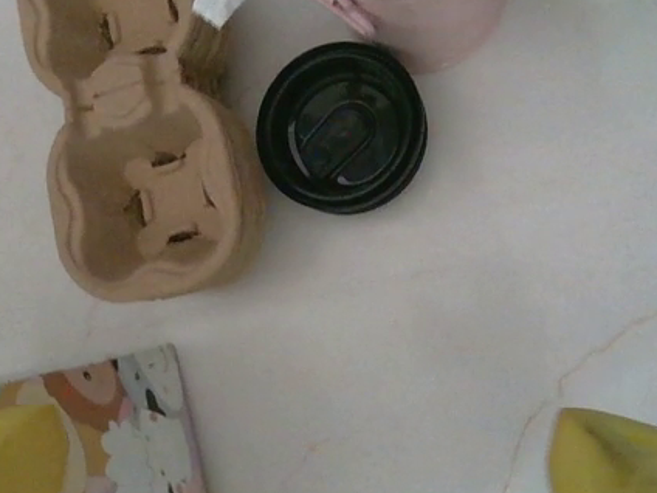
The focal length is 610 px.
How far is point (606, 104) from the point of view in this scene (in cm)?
32.3

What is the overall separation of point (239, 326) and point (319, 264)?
0.063m

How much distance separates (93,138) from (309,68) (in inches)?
4.80

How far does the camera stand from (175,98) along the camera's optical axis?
30.3 centimetres

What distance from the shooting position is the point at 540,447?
32.4cm

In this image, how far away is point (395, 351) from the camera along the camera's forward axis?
34.5cm

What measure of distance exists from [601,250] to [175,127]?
232 mm

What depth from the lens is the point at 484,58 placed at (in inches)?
13.39

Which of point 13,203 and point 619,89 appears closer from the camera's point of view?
point 619,89

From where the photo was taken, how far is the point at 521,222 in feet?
1.087

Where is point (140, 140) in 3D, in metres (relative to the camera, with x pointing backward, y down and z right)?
(-0.322, -0.057, -0.102)

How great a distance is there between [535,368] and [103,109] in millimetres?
262

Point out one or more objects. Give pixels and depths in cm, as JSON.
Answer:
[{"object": "coffee", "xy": [343, 127], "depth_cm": 33.2}]

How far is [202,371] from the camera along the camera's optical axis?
1.226 feet

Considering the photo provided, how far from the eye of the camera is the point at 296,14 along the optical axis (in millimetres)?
368

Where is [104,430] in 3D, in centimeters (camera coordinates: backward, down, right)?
(-28.6, 8.7, -10.6)

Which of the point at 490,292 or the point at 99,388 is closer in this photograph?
the point at 99,388
